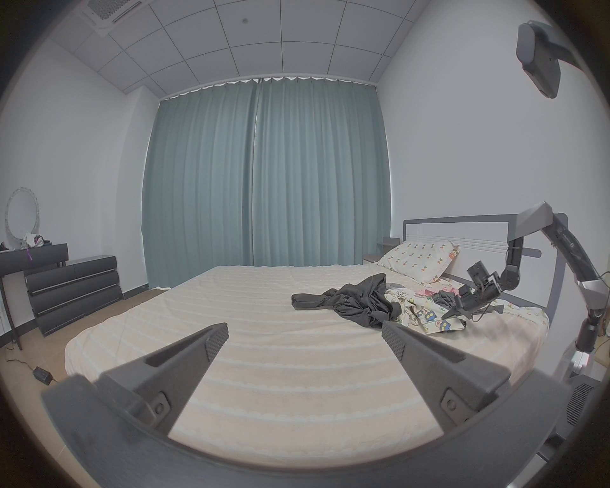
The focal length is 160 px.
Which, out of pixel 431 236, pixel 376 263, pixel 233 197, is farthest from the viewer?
pixel 233 197

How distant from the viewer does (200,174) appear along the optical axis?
170.3 cm

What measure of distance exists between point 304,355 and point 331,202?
1627mm

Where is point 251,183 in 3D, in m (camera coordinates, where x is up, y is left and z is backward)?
(0.676, 0.590, -1.741)

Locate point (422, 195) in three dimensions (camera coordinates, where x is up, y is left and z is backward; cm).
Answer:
(45.0, -110.2, -129.6)

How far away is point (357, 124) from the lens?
69.08 inches

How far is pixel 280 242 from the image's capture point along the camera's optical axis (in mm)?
1815

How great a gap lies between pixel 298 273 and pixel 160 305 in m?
0.967

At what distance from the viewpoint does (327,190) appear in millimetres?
1798

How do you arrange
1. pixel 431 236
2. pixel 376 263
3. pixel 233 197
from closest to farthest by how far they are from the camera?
pixel 431 236, pixel 376 263, pixel 233 197

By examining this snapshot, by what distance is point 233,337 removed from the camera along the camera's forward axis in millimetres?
482

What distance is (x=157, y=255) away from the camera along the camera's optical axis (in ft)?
5.802

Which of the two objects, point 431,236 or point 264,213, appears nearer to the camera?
point 431,236

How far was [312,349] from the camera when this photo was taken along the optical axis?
0.445 meters

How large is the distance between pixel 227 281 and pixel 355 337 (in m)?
0.947

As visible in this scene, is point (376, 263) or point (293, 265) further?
point (293, 265)

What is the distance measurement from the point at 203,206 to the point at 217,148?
72.4cm

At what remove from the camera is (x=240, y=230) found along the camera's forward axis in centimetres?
178.0

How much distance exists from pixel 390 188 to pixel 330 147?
88.6cm

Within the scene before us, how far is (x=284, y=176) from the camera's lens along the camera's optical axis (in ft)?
5.772

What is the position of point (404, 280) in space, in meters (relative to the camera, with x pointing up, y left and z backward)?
(-0.255, -0.695, -1.020)

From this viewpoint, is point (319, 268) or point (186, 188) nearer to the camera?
point (319, 268)

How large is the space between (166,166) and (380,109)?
2.987 meters
